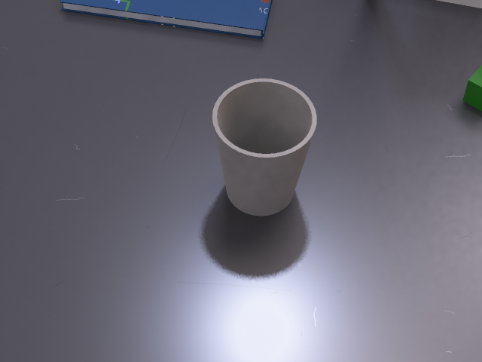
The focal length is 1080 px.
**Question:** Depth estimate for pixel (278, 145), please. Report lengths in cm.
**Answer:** 76.2

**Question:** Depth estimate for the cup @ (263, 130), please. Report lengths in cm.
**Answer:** 75.6

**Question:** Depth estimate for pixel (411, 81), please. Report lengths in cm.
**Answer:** 83.5

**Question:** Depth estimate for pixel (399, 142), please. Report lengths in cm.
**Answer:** 79.7

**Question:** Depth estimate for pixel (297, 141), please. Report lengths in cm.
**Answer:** 74.1

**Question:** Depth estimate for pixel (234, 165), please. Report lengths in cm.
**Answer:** 70.7

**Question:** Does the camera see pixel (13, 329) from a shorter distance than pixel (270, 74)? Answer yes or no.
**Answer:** yes

